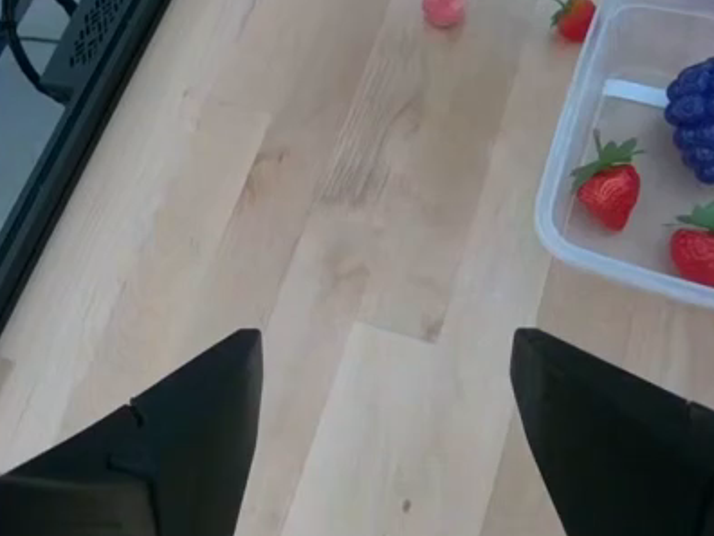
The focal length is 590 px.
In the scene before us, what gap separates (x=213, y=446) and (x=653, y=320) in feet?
0.958

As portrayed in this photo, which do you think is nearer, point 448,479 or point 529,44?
point 448,479

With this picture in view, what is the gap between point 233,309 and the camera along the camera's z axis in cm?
34.1

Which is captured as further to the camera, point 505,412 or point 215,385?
point 505,412

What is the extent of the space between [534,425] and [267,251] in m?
0.268

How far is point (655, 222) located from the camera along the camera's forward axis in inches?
12.72

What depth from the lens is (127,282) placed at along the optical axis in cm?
35.4

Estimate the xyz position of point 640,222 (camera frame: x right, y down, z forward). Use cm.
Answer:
(15.6, -2.5, 32.4)

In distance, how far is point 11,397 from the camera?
1.118 feet

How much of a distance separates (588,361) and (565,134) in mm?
229

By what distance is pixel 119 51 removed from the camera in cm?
39.0

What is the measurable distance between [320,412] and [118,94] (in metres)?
0.255

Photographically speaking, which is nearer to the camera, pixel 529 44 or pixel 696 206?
pixel 696 206

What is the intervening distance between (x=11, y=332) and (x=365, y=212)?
0.757 ft

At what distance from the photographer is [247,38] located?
40.0 centimetres

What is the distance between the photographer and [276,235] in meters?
0.352

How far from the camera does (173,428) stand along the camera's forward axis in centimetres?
6.7

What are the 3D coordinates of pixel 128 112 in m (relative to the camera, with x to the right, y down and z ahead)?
(-0.157, -0.106, 0.392)

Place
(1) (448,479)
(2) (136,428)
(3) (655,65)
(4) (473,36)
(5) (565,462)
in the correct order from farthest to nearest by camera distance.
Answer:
(4) (473,36)
(3) (655,65)
(1) (448,479)
(5) (565,462)
(2) (136,428)

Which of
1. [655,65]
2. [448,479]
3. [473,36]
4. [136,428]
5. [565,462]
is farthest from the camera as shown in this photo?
[473,36]

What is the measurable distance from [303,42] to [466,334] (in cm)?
22.5

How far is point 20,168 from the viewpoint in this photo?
1.413m

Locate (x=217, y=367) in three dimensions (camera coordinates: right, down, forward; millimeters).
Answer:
(-21, 15, 87)
